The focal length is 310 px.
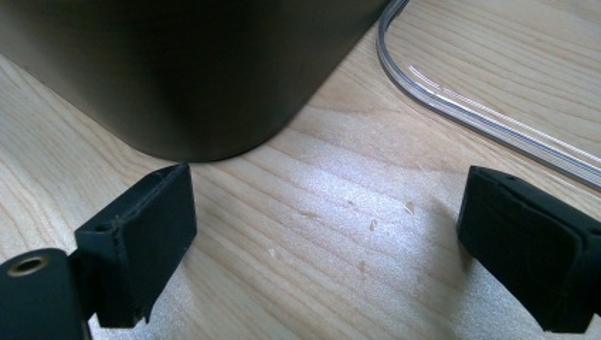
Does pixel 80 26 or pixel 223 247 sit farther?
pixel 223 247

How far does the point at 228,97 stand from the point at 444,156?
8.9cm

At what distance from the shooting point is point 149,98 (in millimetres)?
87

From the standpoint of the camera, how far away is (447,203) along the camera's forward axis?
11.8 centimetres

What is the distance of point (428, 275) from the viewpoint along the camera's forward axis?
0.106 meters

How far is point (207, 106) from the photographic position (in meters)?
0.094

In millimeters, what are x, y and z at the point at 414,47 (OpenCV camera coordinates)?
(57, -61, 154)

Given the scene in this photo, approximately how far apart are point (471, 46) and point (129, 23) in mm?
155

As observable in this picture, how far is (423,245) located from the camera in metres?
0.111

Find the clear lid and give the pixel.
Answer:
(481, 112)

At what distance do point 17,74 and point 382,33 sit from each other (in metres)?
0.176

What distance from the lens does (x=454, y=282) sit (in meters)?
0.105

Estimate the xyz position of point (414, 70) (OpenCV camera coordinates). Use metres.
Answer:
(0.055, -0.048, 0.147)

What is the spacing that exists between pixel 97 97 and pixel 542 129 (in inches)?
6.72

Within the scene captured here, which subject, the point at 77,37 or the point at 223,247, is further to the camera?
the point at 223,247

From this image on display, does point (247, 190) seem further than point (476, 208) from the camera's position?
Yes

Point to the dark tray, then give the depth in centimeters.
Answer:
[184,70], 7.9 centimeters

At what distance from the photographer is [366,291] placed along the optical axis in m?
0.104

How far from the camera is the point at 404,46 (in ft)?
0.506
